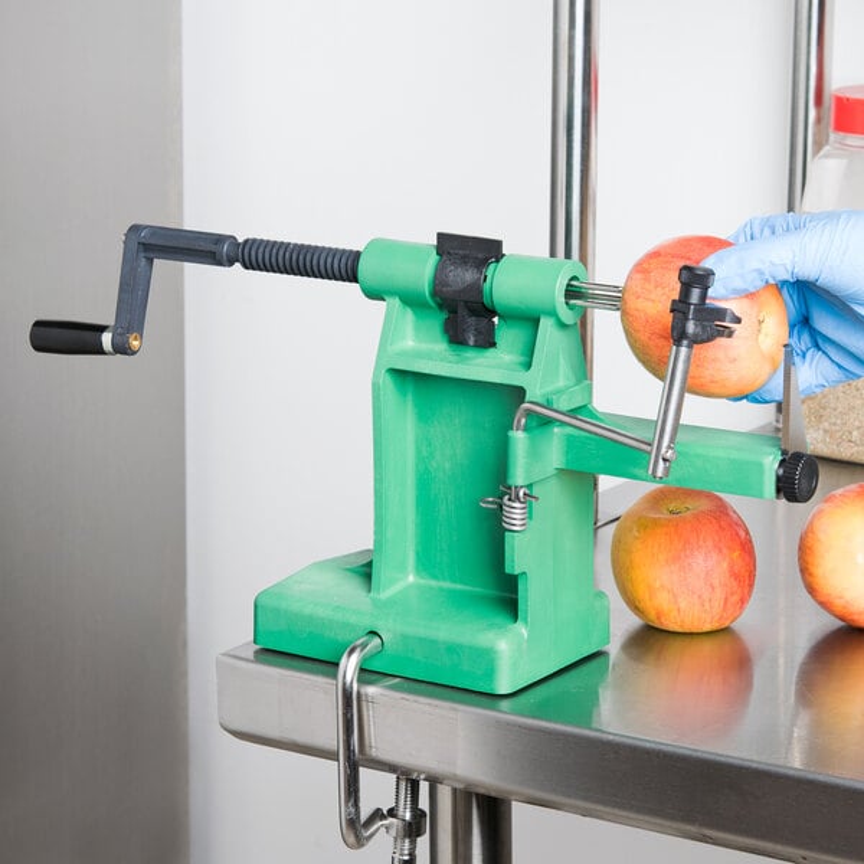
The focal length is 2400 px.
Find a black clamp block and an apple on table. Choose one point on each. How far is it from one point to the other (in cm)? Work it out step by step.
Black clamp block: at (465, 288), depth ≈ 115.5 cm
Apple on table: at (684, 560), depth ≈ 121.3 cm
Offset across the image ≈ 17.5 cm
Depth offset = 121.3 − 115.5 = 5.8 cm
Distance = √(offset across the image² + depth offset²) = √(17.5² + 5.8²) = 18.4 cm
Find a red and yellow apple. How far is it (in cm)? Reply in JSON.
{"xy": [713, 356], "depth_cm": 115.2}
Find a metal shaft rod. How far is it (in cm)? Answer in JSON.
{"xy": [578, 425], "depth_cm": 112.9}
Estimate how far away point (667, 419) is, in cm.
108.0
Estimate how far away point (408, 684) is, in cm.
116.9
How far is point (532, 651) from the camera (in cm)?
116.3
